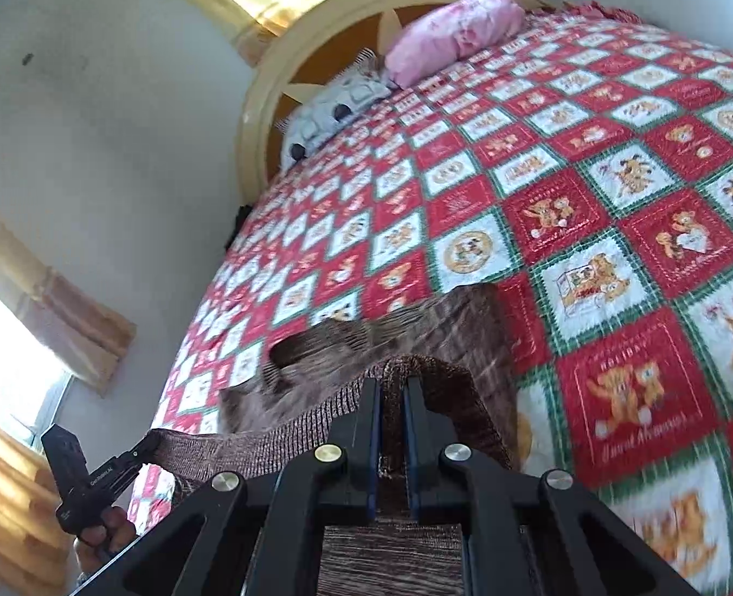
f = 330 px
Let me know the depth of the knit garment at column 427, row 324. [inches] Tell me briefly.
Roughly 11.1 in.
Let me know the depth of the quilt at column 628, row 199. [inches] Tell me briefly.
Roughly 8.8 in.
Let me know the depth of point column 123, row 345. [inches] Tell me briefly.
Roughly 52.0 in.
